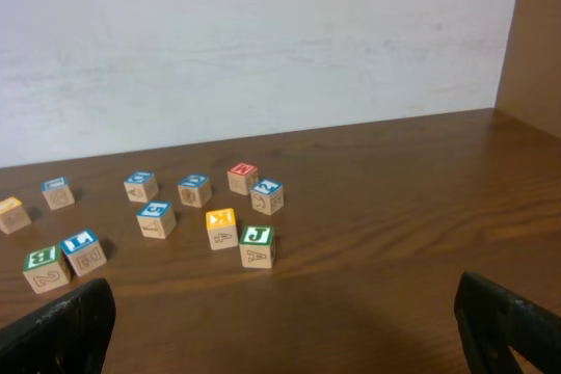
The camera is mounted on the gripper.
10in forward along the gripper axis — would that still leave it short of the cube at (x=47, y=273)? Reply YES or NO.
NO.
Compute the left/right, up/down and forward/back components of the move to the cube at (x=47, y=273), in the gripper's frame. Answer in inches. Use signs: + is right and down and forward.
(-8.7, 5.4, 7.2)
